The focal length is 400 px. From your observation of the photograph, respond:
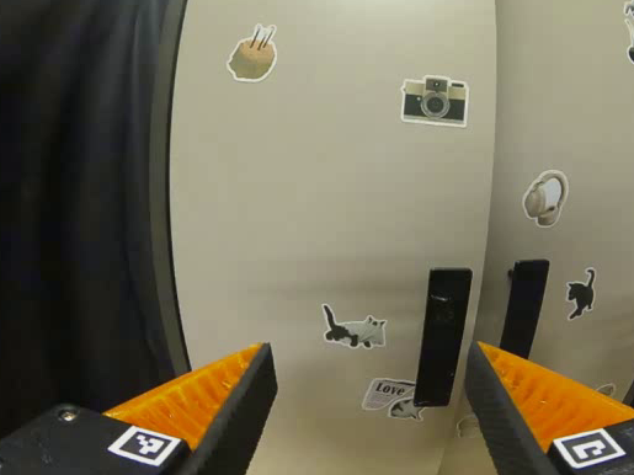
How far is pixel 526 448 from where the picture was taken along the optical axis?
0.08m

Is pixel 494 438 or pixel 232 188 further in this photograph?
pixel 232 188

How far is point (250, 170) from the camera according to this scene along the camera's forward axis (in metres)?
0.24

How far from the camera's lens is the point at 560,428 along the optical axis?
0.271ft

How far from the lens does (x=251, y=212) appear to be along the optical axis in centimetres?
24.3

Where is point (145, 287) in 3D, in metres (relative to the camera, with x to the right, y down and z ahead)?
(-0.315, 0.113, 0.675)

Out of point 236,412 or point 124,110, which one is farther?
point 124,110

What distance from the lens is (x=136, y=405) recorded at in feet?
0.34

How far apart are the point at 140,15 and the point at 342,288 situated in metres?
0.70

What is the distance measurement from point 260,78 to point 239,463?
0.22 m

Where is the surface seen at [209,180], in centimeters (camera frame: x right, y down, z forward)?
(-6.8, -3.9, 24.1)

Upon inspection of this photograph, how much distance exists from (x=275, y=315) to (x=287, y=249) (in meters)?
0.05

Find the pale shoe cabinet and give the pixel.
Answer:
(326, 197)

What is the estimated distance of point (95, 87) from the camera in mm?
574

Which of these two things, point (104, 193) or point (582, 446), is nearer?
point (582, 446)

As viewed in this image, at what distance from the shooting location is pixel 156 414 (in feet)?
0.33

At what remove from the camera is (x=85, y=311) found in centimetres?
59.7
